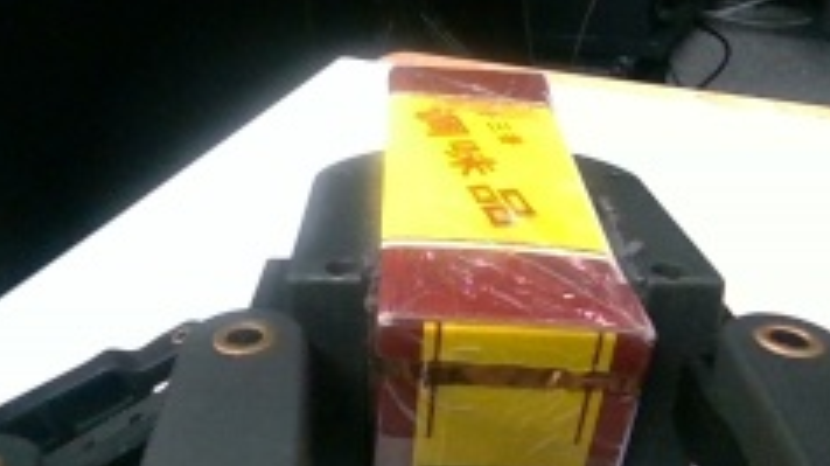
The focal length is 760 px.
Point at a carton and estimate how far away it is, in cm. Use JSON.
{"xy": [495, 292], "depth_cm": 7.0}
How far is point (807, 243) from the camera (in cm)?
40.4
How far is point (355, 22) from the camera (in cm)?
170.4
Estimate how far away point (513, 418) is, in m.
0.071
